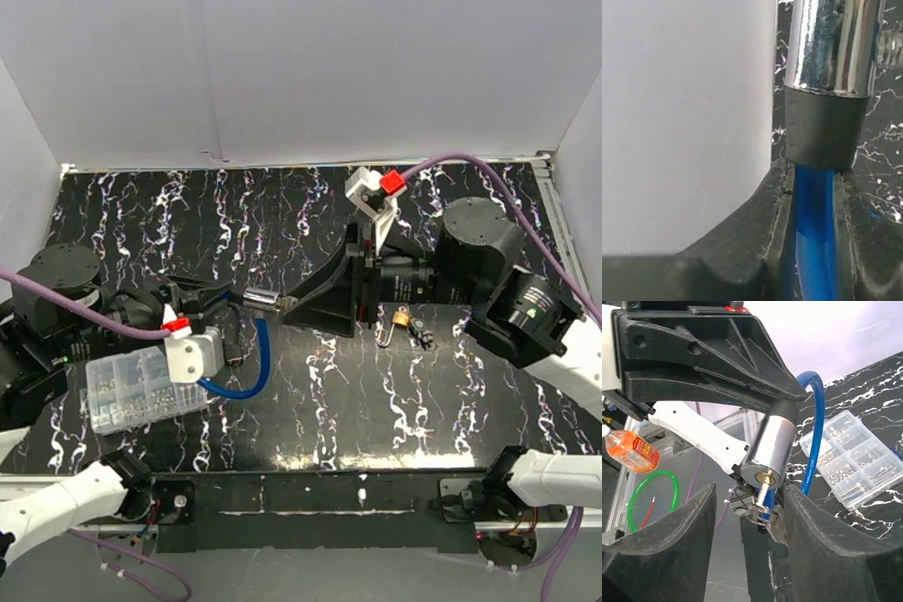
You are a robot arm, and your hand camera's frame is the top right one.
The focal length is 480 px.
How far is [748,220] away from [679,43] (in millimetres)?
741

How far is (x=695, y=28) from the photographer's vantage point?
0.821 metres

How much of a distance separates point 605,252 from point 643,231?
0.059 metres

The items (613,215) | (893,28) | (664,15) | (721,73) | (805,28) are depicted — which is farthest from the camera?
(721,73)

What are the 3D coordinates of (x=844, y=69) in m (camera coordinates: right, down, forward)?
(0.024, -0.021, 0.121)

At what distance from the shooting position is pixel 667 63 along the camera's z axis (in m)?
0.790

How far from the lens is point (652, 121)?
30.28 inches

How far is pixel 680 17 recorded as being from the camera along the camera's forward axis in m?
0.809

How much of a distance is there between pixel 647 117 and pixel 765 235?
2.291ft

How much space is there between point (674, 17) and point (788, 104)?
71.6cm

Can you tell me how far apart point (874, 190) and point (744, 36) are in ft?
1.300

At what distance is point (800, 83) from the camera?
0.409 feet

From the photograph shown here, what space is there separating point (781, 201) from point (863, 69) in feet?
0.140

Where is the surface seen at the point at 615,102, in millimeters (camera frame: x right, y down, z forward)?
(-199, -74, 742)

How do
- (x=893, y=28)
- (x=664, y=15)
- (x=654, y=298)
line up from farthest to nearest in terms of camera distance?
(x=664, y=15) → (x=893, y=28) → (x=654, y=298)

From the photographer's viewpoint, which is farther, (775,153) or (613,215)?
(775,153)

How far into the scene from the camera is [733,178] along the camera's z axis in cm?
84.3

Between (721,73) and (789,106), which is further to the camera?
(721,73)

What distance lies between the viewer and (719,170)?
827 mm

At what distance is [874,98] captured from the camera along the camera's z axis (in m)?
0.658

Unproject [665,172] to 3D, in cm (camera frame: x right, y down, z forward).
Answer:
(-13.2, 3.3, 77.6)

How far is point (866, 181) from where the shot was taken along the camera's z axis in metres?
0.654

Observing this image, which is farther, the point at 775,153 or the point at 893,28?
the point at 775,153
